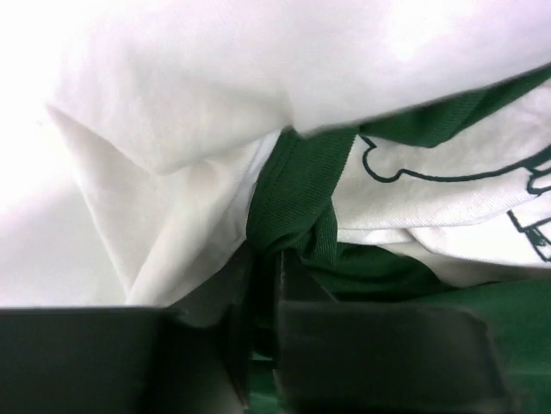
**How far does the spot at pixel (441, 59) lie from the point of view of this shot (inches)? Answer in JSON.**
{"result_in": 3.2}

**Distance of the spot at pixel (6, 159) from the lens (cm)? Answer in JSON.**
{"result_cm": 13.6}

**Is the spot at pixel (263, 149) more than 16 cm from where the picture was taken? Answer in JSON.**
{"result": false}

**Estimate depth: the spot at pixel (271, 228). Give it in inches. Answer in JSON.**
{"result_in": 4.8}

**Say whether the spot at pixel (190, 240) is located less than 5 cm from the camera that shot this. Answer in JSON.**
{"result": false}

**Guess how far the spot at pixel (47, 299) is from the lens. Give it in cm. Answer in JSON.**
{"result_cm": 16.8}

